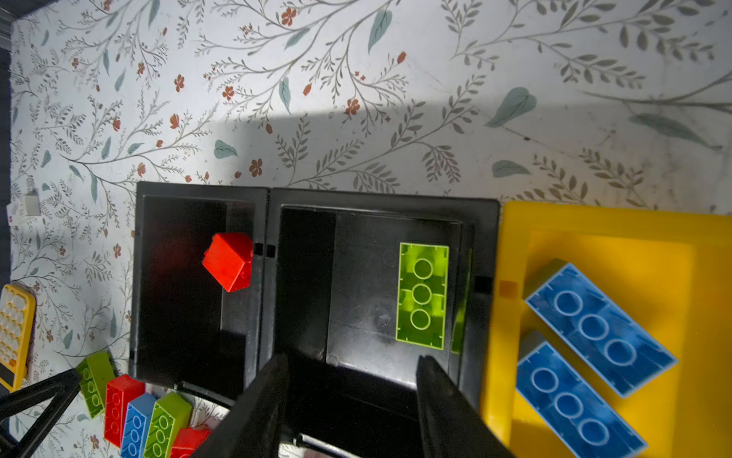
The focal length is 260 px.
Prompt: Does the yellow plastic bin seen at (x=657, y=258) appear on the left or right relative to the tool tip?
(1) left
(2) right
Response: 2

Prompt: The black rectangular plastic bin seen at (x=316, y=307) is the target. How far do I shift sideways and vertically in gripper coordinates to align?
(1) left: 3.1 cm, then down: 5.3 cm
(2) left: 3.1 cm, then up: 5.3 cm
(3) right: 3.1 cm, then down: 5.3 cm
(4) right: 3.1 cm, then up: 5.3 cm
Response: 1

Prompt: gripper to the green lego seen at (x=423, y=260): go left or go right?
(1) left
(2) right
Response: 2

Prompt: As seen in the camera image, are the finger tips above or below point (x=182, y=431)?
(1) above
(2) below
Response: 1

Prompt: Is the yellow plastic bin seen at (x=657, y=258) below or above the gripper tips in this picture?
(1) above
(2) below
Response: 1

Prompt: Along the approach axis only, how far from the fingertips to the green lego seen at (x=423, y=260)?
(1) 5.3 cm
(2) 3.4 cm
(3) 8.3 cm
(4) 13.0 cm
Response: 3

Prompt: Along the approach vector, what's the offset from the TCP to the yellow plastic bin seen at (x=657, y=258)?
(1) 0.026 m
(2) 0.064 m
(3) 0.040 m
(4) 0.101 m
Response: 2

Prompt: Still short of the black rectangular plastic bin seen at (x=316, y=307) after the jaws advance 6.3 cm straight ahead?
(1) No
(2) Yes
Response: 2

